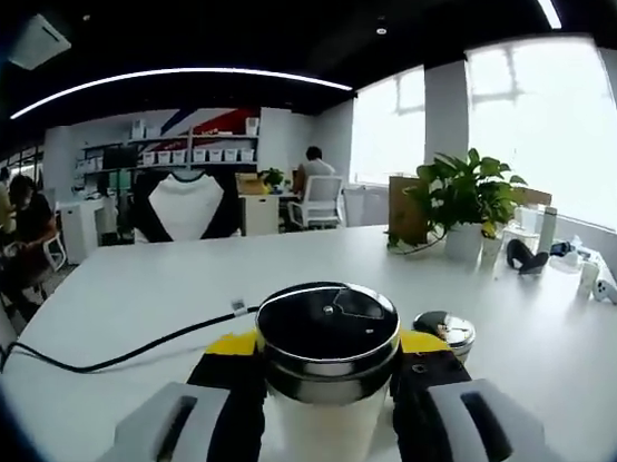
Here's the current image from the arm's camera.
Compute the depth of the potted plant at (x=466, y=202) in camera coordinates. In centimetres, please. Answer: Approximately 60.7 centimeters.
How much further away from here is the point at (x=329, y=80) than the point at (x=193, y=266) in centimetres? Answer: Approximately 282.6 centimeters.
Which has more distance from the camera: the point at (x=411, y=229) or the seasoning bottle at (x=329, y=382)? Answer: The point at (x=411, y=229).
Check which of the point at (x=521, y=219) and the point at (x=463, y=125) is farther from the camera. Answer: The point at (x=463, y=125).
Depth to the point at (x=243, y=263), please. In centimetres, please. Answer: Approximately 60.2 centimeters.
What depth does the camera see the point at (x=191, y=119) at in centimetres? Answer: Approximately 407.0 centimeters.
